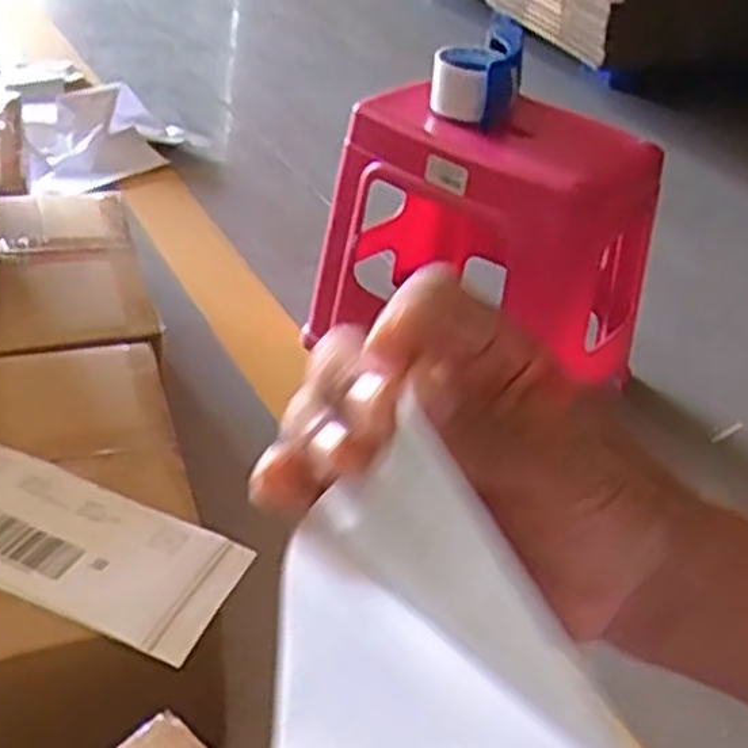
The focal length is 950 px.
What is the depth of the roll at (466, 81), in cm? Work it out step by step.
Endpoints: (466, 46), (466, 125)
Actual size ~ 8.5 cm
Apparent size = 125 - 46 = 79 px
Distance from the camera = focal length * actual size / apparent size = 950 * 8.5 / 79 = 102.2 cm
